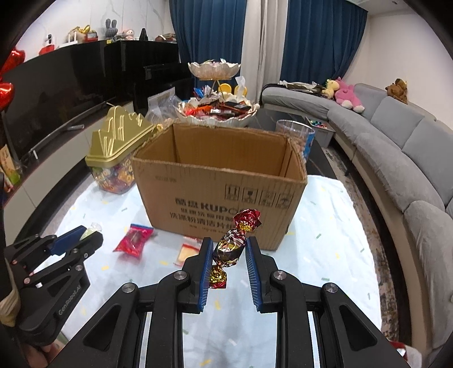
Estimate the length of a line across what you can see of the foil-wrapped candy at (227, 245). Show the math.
Actual size ≈ 1.6 cm
Endpoints: (219, 241), (241, 253)
Size in the image = sqrt((241 - 219)^2 + (253 - 241)^2) = 25 px
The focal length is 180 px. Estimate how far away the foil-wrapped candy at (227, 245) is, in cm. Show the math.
Distance = focal length * actual size / size in the image = 180 * 1.6 / 25 = 11.5 cm
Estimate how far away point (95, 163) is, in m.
0.314
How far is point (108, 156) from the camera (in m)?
0.307
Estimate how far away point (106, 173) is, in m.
0.330
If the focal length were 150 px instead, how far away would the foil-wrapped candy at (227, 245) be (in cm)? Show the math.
Distance = focal length * actual size / size in the image = 150 * 1.6 / 25 = 9.6 cm
